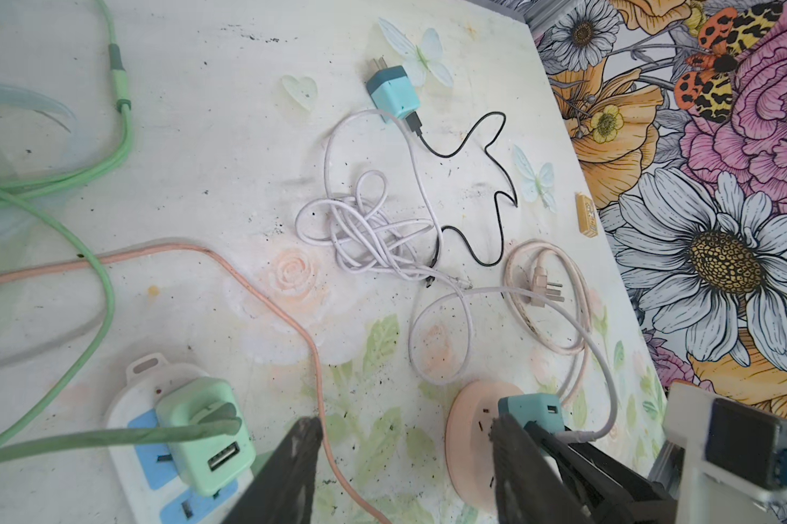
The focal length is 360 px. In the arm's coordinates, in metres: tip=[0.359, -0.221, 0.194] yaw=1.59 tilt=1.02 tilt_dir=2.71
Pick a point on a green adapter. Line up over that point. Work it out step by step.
Green adapter: at (210, 462)
Going straight down, the gripper lands at: (234, 419)
Offset right in the image ~ -0.024 m
Offset up in the image ~ -0.014 m
Image right, in the arm's axes = (cos(yaw), sin(yaw)) = (cos(1.59), sin(1.59)) = (-0.019, 1.000)
Image up, in the arm's axes = (-sin(yaw), cos(yaw)) = (-1.000, -0.019)
Move = offset right * image right + offset up * image up = -0.024 * (-0.019, 1.000) + (-0.014) * (-1.000, -0.019) = (0.014, -0.024) m
Target = tip + move = (0.359, -0.221) + (0.014, -0.024) = (0.373, -0.245) m
Length of the move = sqrt(0.014**2 + (-0.024)**2) = 0.028 m
Lined up to begin with (within 0.02 m)? 0.028 >= 0.02, so no
